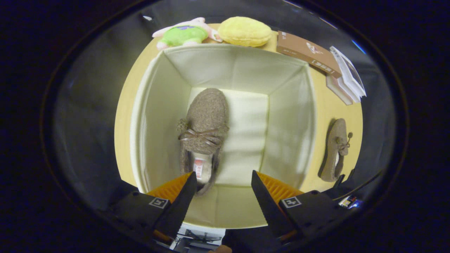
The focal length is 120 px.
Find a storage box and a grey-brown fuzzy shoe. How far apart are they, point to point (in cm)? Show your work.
Storage box: at (261, 77), depth ≈ 16.8 cm
Grey-brown fuzzy shoe: at (202, 129), depth ≈ 17.5 cm
Difference in the image plane ≈ 13.8 cm
Depth difference = 17.5 - 16.8 = 0.7 cm
Total distance = sqrt(difference in the image plane^2 + depth difference^2) = sqrt(13.8^2 + 0.7^2) = 13.8 cm
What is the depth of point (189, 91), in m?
0.228
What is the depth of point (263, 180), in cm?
11.4
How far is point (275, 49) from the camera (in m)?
0.259
